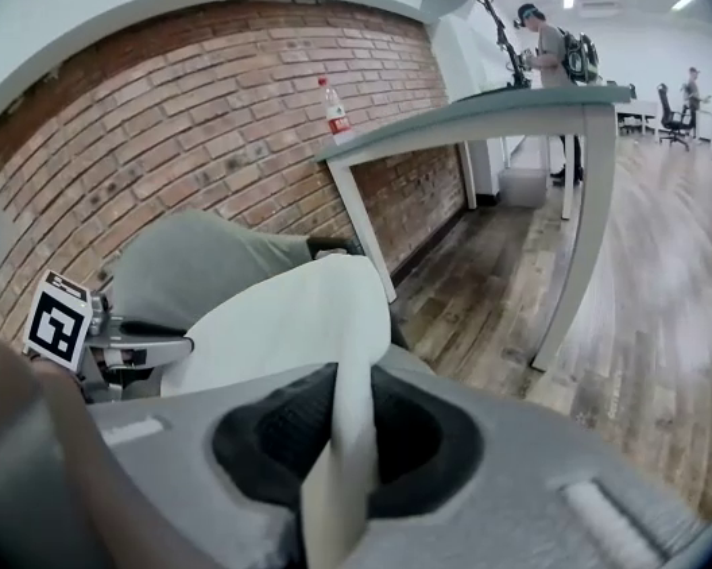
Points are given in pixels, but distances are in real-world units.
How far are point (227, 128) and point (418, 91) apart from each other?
1.079 meters

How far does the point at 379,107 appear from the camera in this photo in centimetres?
73.5

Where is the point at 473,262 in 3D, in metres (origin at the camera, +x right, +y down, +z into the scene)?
(0.654, -0.113, 1.039)

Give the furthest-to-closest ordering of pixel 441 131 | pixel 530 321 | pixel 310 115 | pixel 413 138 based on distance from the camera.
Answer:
pixel 530 321, pixel 310 115, pixel 413 138, pixel 441 131

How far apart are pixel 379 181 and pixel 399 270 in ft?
1.582

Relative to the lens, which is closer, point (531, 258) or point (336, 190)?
point (336, 190)

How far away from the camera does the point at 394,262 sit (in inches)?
42.31

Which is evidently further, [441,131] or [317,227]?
[317,227]

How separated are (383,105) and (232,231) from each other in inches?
35.59

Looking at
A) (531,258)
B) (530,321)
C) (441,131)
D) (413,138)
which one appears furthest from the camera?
(531,258)

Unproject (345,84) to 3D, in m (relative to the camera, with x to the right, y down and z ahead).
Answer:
(-0.033, -0.813, 0.604)

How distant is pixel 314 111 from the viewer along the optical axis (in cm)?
57.9

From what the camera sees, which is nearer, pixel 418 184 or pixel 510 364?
pixel 510 364

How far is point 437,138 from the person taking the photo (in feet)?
1.114

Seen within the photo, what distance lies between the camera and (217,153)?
449mm

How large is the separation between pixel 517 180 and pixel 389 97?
1.146m

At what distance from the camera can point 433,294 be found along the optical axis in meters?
0.985

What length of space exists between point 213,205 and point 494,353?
1056mm

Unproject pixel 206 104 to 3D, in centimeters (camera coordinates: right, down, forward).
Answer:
(-43.5, -51.7, 37.2)

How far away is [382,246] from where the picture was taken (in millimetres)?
982

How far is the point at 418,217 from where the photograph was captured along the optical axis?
111.0cm

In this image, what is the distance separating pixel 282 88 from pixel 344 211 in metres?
0.514

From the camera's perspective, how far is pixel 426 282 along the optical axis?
1065 mm
